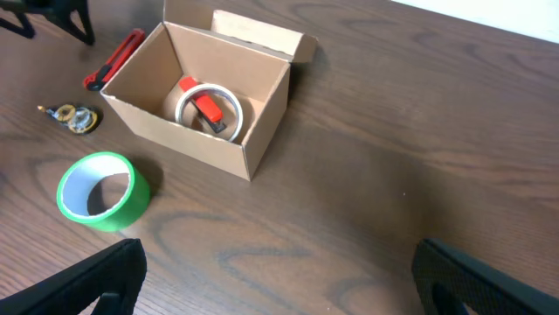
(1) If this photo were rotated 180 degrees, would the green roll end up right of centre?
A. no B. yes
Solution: B
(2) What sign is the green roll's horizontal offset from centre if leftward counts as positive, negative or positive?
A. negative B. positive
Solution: B
